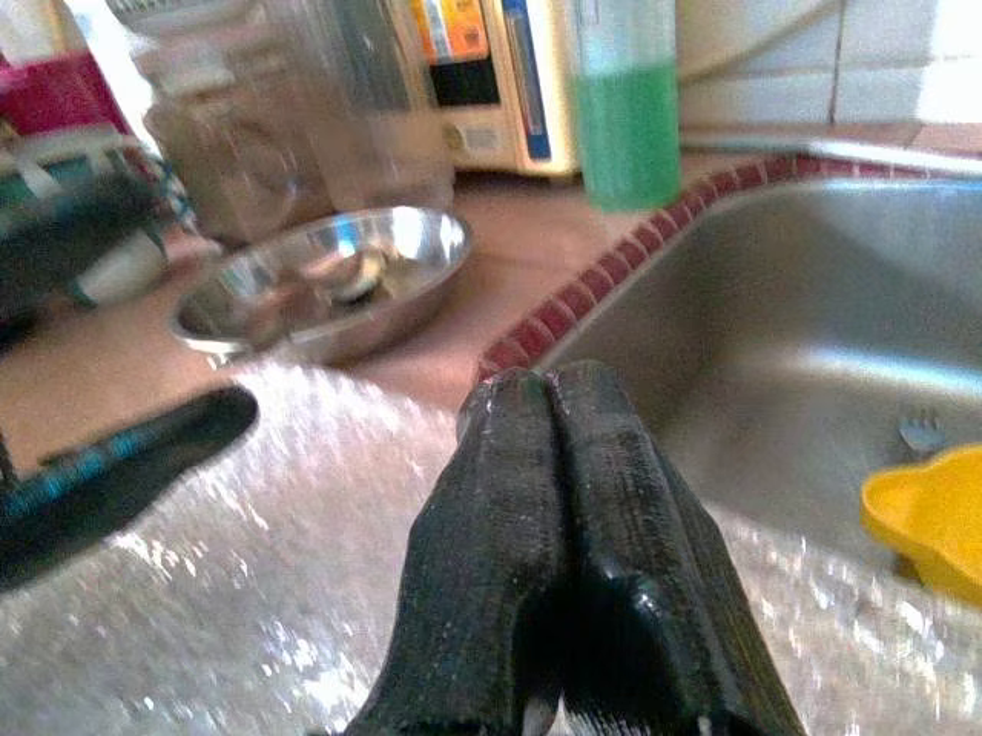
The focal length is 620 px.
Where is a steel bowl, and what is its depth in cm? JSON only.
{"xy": [267, 299], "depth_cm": 38.0}
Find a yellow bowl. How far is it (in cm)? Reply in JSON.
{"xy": [922, 509], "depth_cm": 29.8}
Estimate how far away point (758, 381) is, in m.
0.438
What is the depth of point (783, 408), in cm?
41.9
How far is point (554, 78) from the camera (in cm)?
37.8
